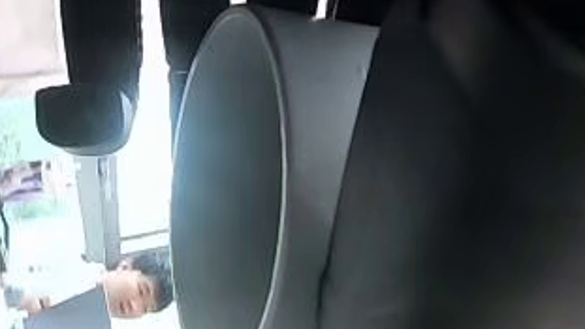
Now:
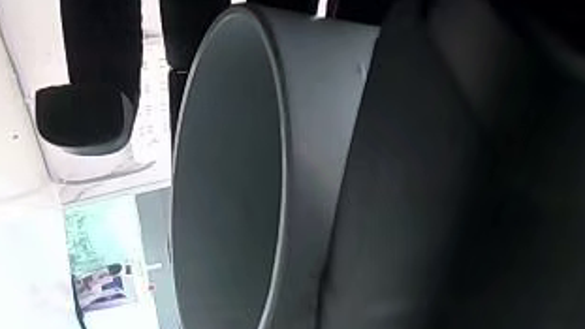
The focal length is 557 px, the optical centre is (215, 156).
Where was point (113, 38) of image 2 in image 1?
on the gripper
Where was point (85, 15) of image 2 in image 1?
on the gripper
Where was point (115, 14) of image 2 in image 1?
on the gripper
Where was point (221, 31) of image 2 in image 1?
on the gripper
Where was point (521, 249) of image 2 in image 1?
on the gripper
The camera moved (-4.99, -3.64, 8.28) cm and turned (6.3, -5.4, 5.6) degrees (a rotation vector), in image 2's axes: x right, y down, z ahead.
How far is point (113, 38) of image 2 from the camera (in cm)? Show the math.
Same point in image 1: it moves with the camera, so can't triangulate
Estimated depth ~ 12.9 cm
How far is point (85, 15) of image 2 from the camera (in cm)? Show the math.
Same point in image 1: it moves with the camera, so can't triangulate
Estimated depth ~ 12.6 cm
